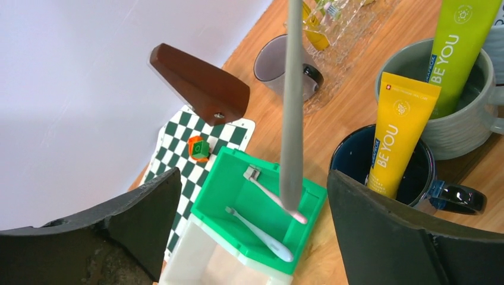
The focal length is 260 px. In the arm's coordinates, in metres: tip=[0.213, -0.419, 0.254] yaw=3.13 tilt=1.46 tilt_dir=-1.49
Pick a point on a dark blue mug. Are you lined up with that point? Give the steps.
Dark blue mug: at (425, 193)
Going straight down, the gripper lands at: (372, 238)
Offset right in the image ≈ 0.075 m
Offset up in the image ≈ 0.009 m
Image right, in the arm's axes = (cos(yaw), sin(yaw)) = (cos(3.13), sin(3.13)) = (-1.000, 0.012)
Image up, in the arm's axes = (-sin(yaw), cos(yaw)) = (-0.012, -1.000)
Move = offset right × image right + offset up × image up = 0.075 × (-1.000, 0.012) + 0.009 × (-0.012, -1.000) = (-0.075, -0.008) m
New position = tip + move = (0.213, -0.419) + (-0.075, -0.008) = (0.138, -0.427) m
Length of the move = √((-0.075)² + (-0.008)²) = 0.075 m
Lined up (within 0.02 m)? 0.075 ≥ 0.02, so no
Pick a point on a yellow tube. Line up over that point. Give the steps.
Yellow tube: at (408, 95)
Going straight down, the gripper lands at: (372, 238)
Offset right in the image ≈ 0.087 m
Offset up in the image ≈ 0.073 m
Image right, in the arm's axes = (cos(yaw), sin(yaw)) = (cos(3.13), sin(3.13)) = (-1.000, 0.012)
Image up, in the arm's axes = (-sin(yaw), cos(yaw)) = (-0.012, -1.000)
Move = offset right × image right + offset up × image up = 0.087 × (-1.000, 0.012) + 0.073 × (-0.012, -1.000) = (-0.088, -0.072) m
New position = tip + move = (0.213, -0.419) + (-0.088, -0.072) = (0.125, -0.491) m
Length of the move = √((-0.088)² + (-0.072)²) = 0.114 m
Lined up before the move (within 0.02 m)? 0.114 ≥ 0.02, so no
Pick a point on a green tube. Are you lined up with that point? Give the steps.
Green tube: at (466, 15)
Going straight down, the gripper lands at: (372, 238)
Offset right in the image ≈ 0.143 m
Offset up in the image ≈ 0.135 m
Image right, in the arm's axes = (cos(yaw), sin(yaw)) = (cos(3.13), sin(3.13)) = (-1.000, 0.012)
Image up, in the arm's axes = (-sin(yaw), cos(yaw)) = (-0.012, -1.000)
Move = offset right × image right + offset up × image up = 0.143 × (-1.000, 0.012) + 0.135 × (-0.012, -1.000) = (-0.145, -0.133) m
New position = tip + move = (0.213, -0.419) + (-0.145, -0.133) = (0.068, -0.552) m
Length of the move = √((-0.145)² + (-0.133)²) = 0.197 m
Lined up (within 0.02 m)? 0.197 ≥ 0.02, so no
